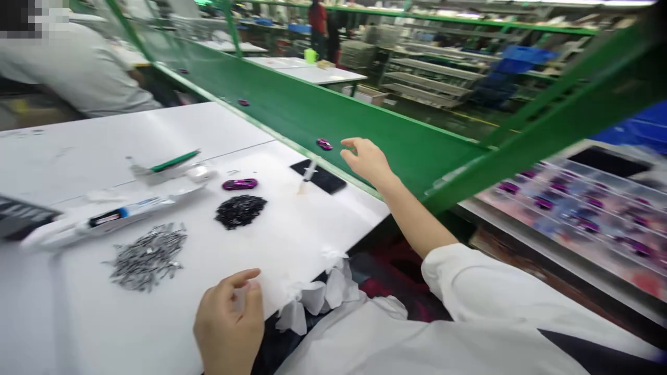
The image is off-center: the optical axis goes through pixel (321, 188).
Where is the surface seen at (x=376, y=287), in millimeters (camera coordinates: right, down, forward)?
(118, 285, 356)

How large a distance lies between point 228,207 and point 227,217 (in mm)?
28

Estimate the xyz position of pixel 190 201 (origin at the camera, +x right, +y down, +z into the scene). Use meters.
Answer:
(-0.264, 0.036, 0.329)

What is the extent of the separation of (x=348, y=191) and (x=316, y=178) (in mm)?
90

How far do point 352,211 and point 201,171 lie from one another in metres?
0.368

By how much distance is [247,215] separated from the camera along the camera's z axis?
0.308 meters

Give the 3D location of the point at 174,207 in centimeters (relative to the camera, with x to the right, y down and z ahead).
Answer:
(-28.7, 5.1, 32.1)

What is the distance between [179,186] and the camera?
1.173 ft

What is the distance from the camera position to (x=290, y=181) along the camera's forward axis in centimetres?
39.4

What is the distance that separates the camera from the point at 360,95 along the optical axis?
1439 millimetres

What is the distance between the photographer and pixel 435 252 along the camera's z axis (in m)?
0.245

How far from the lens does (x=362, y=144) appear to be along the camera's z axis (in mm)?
293

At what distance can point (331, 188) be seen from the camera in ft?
1.270

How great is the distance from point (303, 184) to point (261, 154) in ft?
0.717

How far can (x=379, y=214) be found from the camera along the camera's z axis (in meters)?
0.356

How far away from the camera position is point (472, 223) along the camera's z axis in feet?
1.104
